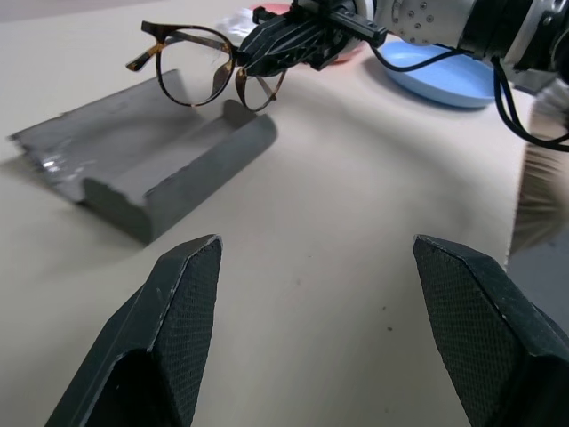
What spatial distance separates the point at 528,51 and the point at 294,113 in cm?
20.7

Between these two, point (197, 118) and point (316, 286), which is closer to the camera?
point (316, 286)

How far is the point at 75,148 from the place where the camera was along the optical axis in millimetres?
249

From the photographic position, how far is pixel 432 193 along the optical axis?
31.0cm

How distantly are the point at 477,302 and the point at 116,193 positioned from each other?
195 millimetres

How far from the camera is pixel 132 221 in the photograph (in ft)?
0.696

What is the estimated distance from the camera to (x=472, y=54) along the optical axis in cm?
29.7

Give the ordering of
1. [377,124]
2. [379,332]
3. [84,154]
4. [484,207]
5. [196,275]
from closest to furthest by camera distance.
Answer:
[196,275] → [379,332] → [84,154] → [484,207] → [377,124]

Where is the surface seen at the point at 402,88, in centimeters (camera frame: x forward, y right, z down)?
(47.9, 16.2, -17.9)

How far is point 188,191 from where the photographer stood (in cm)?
23.0

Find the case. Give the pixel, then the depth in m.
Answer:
(150, 164), 0.270 m

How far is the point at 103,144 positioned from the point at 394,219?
232mm

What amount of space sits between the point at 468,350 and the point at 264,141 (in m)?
0.244

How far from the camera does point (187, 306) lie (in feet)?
0.234

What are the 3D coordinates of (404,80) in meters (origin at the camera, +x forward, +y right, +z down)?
(0.466, 0.161, -0.185)

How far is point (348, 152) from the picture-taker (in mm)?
331

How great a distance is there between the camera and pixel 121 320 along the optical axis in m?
0.063

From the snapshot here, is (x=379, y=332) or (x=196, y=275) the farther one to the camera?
(x=379, y=332)
